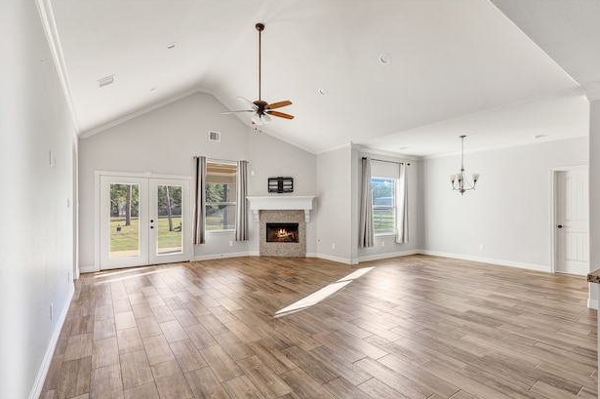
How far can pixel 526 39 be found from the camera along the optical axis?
3163mm

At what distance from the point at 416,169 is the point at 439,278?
12.7 ft

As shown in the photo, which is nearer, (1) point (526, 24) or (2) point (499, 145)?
(1) point (526, 24)

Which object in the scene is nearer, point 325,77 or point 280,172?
point 325,77

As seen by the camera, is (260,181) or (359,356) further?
(260,181)

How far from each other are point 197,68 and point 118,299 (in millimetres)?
4143

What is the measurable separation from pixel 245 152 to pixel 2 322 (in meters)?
6.58

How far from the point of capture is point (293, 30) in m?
4.31

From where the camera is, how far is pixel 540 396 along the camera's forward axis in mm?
2055

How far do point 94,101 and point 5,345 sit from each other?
4.07 meters

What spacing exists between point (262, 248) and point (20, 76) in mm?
6409

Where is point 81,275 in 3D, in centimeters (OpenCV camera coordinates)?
(-411, 143, 554)

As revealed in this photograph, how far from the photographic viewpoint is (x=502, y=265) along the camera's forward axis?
21.9ft

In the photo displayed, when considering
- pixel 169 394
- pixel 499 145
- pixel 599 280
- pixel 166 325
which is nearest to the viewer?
pixel 599 280

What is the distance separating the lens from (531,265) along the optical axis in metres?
6.28

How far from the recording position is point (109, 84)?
4.14 metres

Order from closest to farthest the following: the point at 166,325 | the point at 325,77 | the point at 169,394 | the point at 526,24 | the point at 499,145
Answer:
the point at 169,394, the point at 526,24, the point at 166,325, the point at 325,77, the point at 499,145

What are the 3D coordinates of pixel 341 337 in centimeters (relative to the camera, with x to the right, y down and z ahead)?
(42, 138, 296)

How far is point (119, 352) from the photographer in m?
2.66

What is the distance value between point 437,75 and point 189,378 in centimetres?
445

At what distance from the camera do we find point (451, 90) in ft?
13.8

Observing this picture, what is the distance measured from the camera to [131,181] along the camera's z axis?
632 cm

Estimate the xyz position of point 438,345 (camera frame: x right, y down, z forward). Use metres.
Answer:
(1.31, 1.38, 2.79)
